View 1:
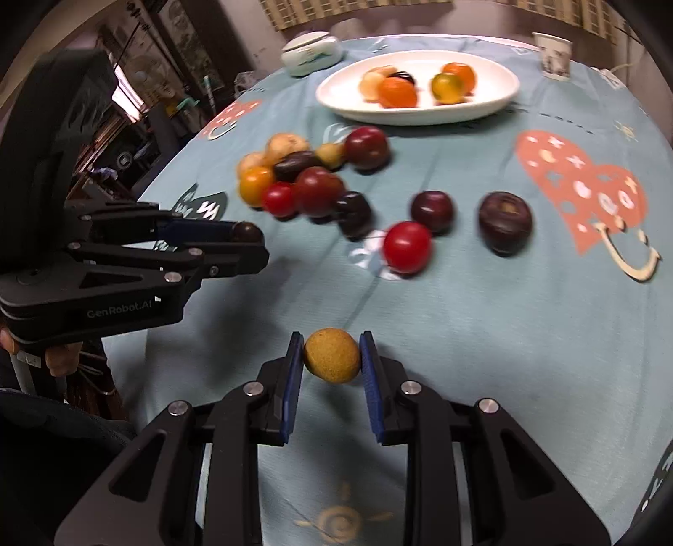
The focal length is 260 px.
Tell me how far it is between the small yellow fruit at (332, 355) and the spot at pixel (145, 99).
Best guess: 3.43 m.
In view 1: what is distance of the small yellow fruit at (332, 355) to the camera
Somewhere near 0.10 m.
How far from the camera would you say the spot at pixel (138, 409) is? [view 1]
0.17 m from the camera.
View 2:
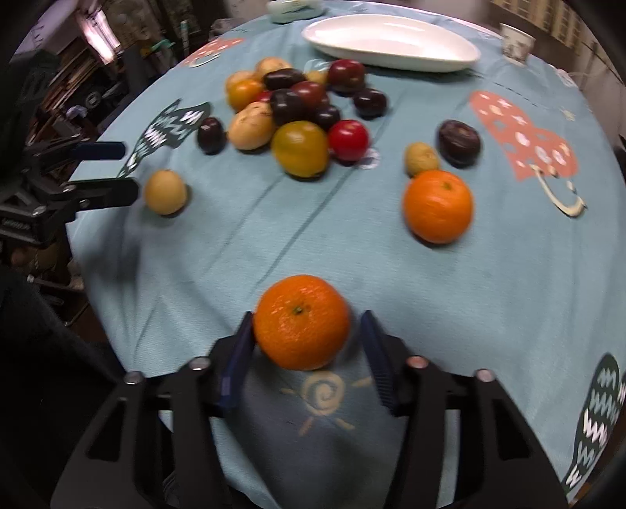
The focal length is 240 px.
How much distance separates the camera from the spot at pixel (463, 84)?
Approximately 0.18 m.
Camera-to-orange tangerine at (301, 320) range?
Somewhere near 0.09 m.
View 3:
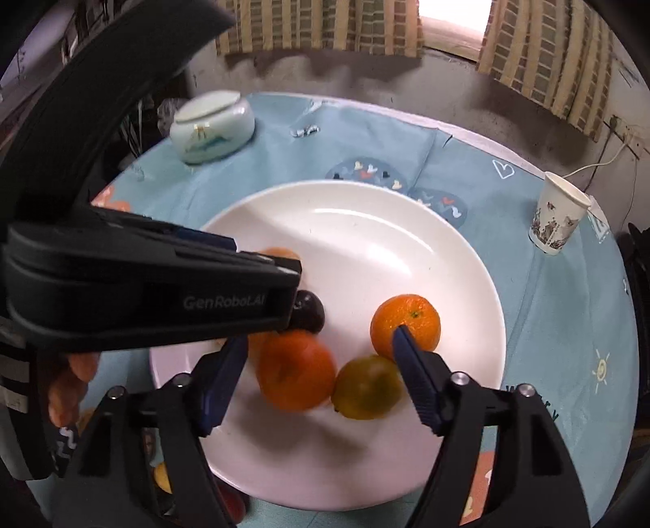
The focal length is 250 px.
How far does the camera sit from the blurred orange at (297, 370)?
0.12 m or so.
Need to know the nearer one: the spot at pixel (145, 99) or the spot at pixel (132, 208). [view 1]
The spot at pixel (132, 208) is the nearer one.
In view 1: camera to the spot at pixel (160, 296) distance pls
Roughly 0.07 m.
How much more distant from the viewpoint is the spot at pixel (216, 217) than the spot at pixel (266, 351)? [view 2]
The spot at pixel (216, 217) sits 0.06 m further back.
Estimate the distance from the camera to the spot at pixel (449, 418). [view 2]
Looks like 0.10 m.
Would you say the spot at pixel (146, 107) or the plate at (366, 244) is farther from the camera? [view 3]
My answer is the spot at pixel (146, 107).
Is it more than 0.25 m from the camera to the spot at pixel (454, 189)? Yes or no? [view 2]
No
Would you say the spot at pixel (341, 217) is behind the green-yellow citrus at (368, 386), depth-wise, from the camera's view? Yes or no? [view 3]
Yes
